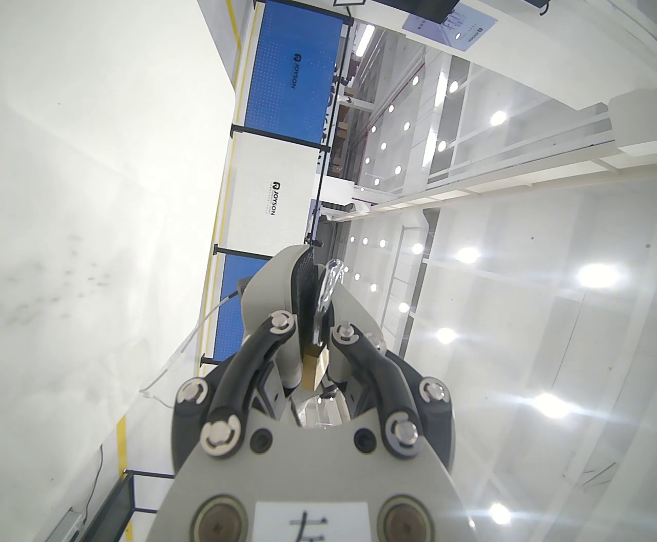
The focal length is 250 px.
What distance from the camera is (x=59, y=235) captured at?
0.183m

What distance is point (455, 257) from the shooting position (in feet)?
30.002

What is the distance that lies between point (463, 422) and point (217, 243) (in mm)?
9170

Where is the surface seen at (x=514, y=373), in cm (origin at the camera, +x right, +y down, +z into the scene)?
(547.3, 286.1, 660.8)

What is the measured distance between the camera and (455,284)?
9.017m

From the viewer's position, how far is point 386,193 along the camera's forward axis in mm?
11585

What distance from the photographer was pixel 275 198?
2.993 m

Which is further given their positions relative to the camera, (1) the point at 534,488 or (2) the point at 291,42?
(1) the point at 534,488

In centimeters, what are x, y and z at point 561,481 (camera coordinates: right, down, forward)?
(546.6, 474.5, 481.5)

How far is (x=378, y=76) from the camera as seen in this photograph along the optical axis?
37.788ft

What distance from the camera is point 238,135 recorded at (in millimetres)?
2792

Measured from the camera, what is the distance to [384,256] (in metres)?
11.915

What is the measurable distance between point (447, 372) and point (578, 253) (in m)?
5.433

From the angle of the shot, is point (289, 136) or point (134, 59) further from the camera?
point (289, 136)

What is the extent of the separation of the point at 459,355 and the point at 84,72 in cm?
1008.8

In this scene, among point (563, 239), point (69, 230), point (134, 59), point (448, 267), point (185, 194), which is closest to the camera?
point (69, 230)

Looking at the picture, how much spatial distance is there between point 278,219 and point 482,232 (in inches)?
310.34
